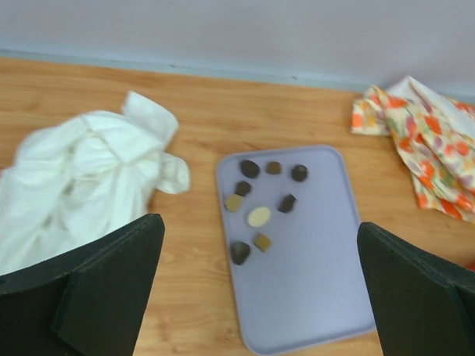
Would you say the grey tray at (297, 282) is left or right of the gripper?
right
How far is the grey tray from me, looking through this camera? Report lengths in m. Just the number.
0.515
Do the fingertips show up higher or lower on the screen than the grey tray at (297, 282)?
higher
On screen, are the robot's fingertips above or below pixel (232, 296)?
above
